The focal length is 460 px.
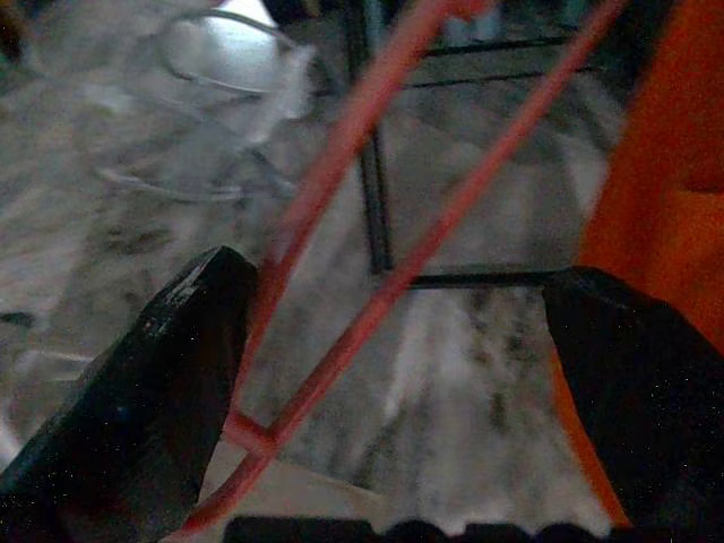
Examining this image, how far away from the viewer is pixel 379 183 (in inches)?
29.29

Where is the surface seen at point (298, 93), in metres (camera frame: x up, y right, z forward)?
(0.375, -0.143, 0.984)

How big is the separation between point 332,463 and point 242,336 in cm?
70.9

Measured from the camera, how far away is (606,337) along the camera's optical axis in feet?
0.26

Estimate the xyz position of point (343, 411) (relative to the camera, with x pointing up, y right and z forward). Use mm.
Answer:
(-242, -35, 771)

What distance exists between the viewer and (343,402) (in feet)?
2.56

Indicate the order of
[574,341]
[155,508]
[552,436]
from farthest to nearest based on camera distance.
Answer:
[552,436] → [574,341] → [155,508]

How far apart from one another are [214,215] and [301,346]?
1.320 feet

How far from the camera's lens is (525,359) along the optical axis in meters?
0.79

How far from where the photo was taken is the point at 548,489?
0.68 m

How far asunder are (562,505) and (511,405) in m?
0.15

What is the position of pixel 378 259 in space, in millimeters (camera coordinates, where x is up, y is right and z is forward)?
(14, 25, 808)

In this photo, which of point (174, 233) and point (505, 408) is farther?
point (174, 233)

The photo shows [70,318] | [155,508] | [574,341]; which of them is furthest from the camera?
[70,318]

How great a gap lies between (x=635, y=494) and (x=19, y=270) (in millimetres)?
1247

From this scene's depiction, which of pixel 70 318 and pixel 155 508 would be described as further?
pixel 70 318

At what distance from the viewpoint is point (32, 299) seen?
3.177ft

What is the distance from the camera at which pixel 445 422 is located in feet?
2.44

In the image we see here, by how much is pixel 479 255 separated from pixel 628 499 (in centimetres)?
85.2

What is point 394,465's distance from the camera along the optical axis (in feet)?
2.35

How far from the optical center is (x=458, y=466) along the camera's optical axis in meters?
0.70

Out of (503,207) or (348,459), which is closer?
(348,459)

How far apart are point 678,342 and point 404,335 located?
0.77m
